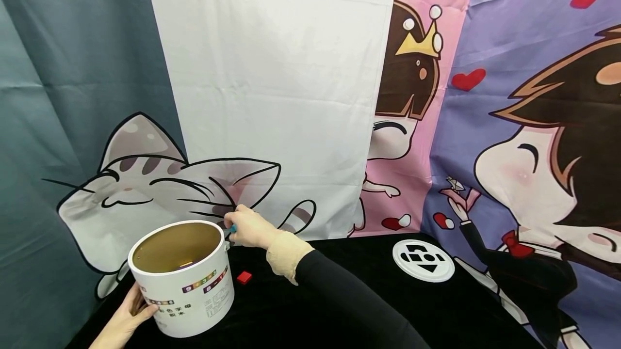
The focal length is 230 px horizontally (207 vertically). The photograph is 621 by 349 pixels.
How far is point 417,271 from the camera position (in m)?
0.673

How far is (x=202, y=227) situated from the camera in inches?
21.97

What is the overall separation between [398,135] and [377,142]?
0.062 m

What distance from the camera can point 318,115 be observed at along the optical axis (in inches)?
23.56

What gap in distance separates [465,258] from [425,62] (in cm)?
64.4

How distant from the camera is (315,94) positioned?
0.572m

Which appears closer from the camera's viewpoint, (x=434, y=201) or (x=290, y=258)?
(x=290, y=258)

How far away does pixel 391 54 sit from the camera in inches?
21.79

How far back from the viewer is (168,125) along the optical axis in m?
0.564

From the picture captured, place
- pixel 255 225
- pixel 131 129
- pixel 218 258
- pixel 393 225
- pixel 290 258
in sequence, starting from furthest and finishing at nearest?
pixel 393 225, pixel 131 129, pixel 218 258, pixel 255 225, pixel 290 258

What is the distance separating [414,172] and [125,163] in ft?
2.664

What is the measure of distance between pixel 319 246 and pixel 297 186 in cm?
29.3

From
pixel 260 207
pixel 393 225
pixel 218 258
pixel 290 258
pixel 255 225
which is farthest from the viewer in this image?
pixel 393 225

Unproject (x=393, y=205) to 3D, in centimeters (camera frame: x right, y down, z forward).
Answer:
(28.8, 11.7, 79.7)

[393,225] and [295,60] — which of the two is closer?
[295,60]

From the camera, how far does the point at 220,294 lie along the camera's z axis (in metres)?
0.510

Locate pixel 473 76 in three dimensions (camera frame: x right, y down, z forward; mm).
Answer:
(397, -270, 555)

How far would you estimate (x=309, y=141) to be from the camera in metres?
0.625

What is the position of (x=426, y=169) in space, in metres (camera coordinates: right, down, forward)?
(0.358, -0.020, 0.705)

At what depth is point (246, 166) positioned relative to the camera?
2.089 feet

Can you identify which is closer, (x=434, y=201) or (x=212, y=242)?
(x=212, y=242)

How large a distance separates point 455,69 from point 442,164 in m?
0.288

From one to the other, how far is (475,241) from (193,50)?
88.6 centimetres
